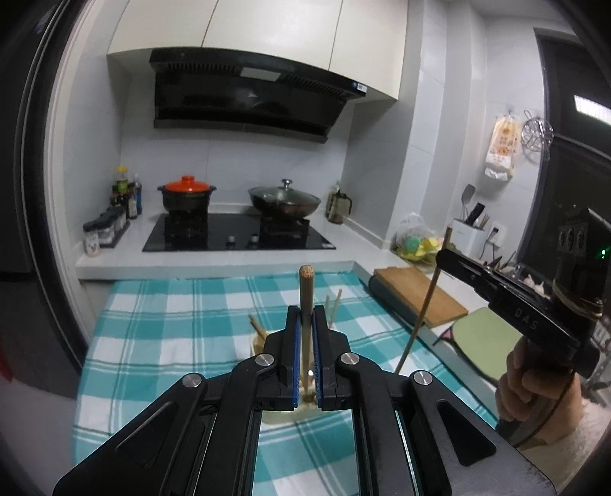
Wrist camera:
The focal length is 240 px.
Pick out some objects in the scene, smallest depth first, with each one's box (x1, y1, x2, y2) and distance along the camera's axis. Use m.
- spice jar: [97, 213, 115, 246], 0.601 m
- spice jar: [107, 207, 123, 235], 0.683 m
- black range hood: [150, 48, 367, 143], 0.707 m
- spice jar: [115, 205, 127, 230], 0.729 m
- wooden cutting board: [374, 267, 468, 328], 0.732 m
- black pot with orange lid: [158, 176, 217, 215], 0.771 m
- white utensil holder: [450, 219, 487, 259], 0.809 m
- black gas stove: [143, 213, 335, 252], 0.899 m

